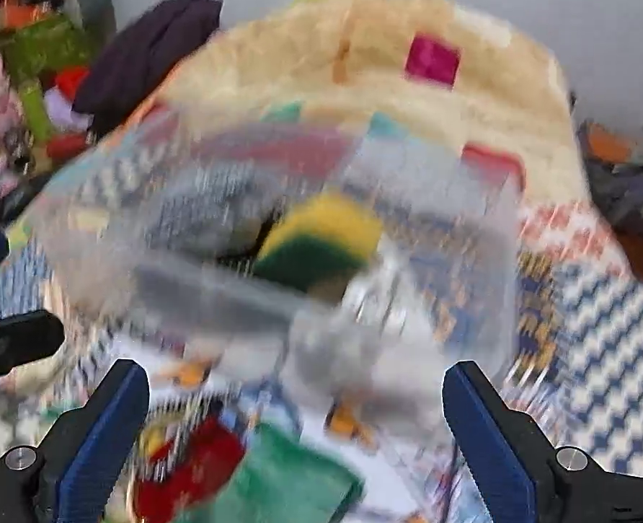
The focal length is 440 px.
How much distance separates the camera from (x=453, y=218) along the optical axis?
0.349 m

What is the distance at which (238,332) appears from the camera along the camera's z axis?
214mm

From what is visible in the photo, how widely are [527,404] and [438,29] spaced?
651mm

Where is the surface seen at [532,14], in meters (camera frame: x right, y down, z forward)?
(0.730, -0.827, 1.223)

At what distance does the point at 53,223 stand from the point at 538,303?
31.5 centimetres

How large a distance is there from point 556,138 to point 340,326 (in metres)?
0.625

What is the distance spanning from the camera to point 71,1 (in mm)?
1332

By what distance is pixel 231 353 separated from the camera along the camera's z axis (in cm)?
23.3

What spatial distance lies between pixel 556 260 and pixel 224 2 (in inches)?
62.74

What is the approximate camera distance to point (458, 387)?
0.108m

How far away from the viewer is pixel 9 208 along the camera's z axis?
2.206ft

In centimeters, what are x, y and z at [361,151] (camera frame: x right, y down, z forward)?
(3.7, -9.9, 39.5)

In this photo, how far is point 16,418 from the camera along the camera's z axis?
203 mm

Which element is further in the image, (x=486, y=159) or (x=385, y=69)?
(x=385, y=69)

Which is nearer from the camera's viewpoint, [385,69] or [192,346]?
[192,346]

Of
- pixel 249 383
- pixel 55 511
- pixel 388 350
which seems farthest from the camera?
pixel 249 383

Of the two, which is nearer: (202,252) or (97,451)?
(97,451)

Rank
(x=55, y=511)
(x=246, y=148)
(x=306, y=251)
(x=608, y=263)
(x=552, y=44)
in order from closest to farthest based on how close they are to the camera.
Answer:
(x=55, y=511) < (x=306, y=251) < (x=246, y=148) < (x=608, y=263) < (x=552, y=44)

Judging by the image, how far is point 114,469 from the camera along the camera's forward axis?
3.35 inches

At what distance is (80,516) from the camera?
65 mm

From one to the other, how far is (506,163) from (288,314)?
471 millimetres

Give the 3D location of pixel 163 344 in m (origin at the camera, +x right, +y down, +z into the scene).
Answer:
(-0.094, 0.050, 0.253)

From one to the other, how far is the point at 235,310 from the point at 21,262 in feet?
0.721
